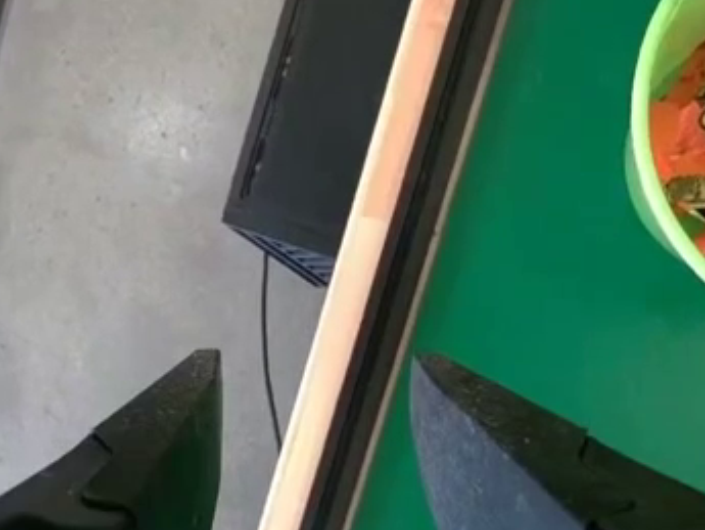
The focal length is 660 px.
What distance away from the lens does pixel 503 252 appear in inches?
13.10

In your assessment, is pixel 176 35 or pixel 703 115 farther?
pixel 176 35

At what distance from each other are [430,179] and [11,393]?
132.5 cm

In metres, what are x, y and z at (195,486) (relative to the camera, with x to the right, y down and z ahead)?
(-0.019, 0.026, 0.077)

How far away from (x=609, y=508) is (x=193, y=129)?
1.274 meters

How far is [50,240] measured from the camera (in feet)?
4.366

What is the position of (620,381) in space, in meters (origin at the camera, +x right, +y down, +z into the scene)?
(0.121, 0.054, 0.324)

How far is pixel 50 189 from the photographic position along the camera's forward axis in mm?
1330

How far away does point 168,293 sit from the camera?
4.181ft

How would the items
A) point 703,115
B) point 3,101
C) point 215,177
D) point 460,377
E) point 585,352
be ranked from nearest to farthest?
point 460,377
point 703,115
point 585,352
point 215,177
point 3,101

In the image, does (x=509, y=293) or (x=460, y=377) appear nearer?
(x=460, y=377)

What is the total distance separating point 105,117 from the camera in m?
1.300

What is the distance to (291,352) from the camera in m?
1.219

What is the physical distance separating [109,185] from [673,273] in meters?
1.183

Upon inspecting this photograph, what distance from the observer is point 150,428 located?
0.074 meters

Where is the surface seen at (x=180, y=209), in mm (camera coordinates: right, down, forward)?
(-339, -108, 1268)

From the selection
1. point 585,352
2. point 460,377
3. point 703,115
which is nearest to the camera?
point 460,377

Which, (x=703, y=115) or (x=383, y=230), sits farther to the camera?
(x=383, y=230)

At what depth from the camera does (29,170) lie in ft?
4.396

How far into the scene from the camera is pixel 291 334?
4.000 feet

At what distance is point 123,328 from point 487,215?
3.636 feet

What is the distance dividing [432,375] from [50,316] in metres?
1.399

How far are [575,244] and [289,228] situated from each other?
430 mm
